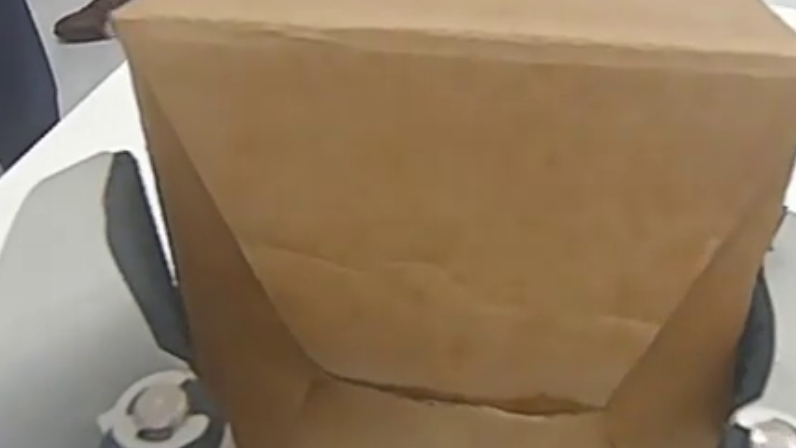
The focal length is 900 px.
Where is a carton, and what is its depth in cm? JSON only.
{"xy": [454, 131], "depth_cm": 9.2}
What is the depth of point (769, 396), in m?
0.10
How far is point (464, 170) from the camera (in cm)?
9.5
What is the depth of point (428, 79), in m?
0.09
